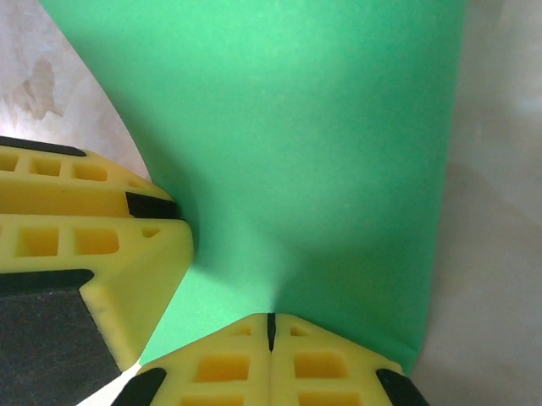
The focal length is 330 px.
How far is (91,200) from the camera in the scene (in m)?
0.096

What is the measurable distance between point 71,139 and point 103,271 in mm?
107

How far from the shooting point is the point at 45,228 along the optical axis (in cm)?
7.7

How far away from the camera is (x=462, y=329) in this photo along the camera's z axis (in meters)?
0.065

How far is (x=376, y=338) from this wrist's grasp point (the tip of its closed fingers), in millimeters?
30

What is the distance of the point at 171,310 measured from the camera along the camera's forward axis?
0.128 meters

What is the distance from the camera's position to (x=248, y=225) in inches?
3.55

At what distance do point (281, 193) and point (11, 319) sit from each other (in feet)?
0.196

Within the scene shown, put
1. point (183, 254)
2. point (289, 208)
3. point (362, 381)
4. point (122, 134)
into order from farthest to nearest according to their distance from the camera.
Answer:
point (122, 134), point (183, 254), point (289, 208), point (362, 381)

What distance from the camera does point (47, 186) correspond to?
89 millimetres

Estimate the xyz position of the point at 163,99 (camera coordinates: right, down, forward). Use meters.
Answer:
(-0.032, -0.032, 0.100)

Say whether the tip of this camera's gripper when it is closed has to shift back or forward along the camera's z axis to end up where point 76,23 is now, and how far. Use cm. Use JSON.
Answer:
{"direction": "forward", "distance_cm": 2.8}

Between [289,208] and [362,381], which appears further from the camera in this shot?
[289,208]

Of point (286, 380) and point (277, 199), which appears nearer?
point (286, 380)

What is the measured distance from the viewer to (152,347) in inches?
5.66

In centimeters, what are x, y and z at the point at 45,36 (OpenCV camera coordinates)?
(-10.1, -7.6, 14.7)

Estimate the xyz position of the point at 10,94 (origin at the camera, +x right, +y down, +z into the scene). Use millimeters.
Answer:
(-148, -64, 188)

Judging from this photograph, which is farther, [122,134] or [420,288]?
[122,134]

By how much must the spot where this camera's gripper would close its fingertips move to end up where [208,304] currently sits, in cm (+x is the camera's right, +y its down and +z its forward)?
(-2.1, -0.3, 1.7)

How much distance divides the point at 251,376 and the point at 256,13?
2.90 inches

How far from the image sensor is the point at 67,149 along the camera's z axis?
0.110m

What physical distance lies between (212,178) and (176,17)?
0.043 metres

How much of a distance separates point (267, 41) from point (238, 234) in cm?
5.0

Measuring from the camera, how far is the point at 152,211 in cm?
10.7

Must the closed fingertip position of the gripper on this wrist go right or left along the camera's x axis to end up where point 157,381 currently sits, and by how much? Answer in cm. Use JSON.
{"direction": "left", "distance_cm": 2.1}

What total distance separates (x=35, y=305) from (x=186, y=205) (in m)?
0.052

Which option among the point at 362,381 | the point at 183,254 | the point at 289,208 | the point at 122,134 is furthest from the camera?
the point at 122,134
